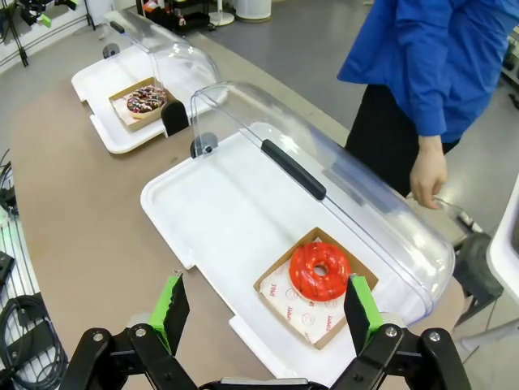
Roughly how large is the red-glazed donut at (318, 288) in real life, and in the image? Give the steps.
Physical size ≈ 8.8 cm
Opposite edges: (320, 242), (320, 301)
Size in the image = 301 - 242 = 59 px
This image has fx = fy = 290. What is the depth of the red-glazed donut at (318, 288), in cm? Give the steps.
Depth = focal length · physical size / size in the image = 290 · 8.8 / 59 = 43.3 cm
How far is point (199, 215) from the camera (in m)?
0.491
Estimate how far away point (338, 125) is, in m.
1.948
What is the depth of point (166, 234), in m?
0.445
